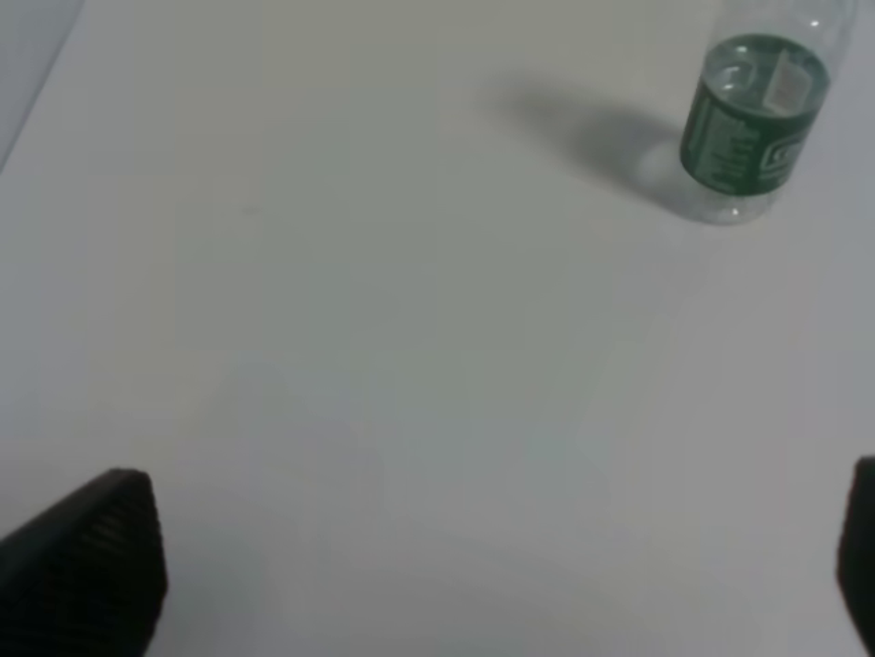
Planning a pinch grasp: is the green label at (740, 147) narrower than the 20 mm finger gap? Nope
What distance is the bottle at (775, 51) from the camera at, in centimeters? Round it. 37 cm
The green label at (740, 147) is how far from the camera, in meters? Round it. 0.40 m
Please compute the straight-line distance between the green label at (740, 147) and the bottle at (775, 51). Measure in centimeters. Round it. 5 cm
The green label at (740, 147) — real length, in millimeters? 80 mm
